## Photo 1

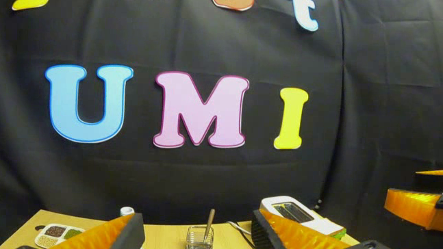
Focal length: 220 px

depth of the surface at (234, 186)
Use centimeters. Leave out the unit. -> 88.6
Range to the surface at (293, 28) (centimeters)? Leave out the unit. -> 93.0
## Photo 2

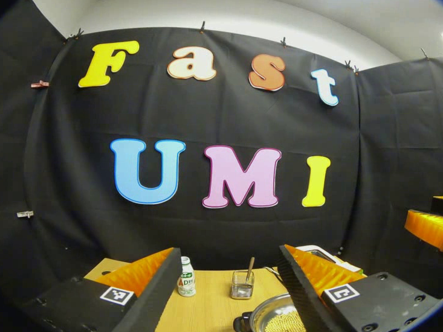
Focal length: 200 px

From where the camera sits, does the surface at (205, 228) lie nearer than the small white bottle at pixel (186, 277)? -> No
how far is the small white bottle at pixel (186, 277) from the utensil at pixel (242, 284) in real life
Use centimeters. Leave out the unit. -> 18.5
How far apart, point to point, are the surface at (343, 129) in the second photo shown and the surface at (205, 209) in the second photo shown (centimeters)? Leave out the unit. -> 94.8
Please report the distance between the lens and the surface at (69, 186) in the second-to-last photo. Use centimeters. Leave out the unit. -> 64.5
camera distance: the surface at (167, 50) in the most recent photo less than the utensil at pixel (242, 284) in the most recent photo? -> No
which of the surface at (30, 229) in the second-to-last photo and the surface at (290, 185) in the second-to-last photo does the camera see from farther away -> surface at (290, 185) in the second-to-last photo
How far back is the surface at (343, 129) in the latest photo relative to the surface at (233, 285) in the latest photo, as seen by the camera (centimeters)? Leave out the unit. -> 44.3
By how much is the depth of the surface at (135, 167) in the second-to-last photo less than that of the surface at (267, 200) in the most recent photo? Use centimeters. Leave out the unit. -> 13.8
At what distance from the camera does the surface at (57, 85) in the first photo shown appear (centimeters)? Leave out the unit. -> 60.9
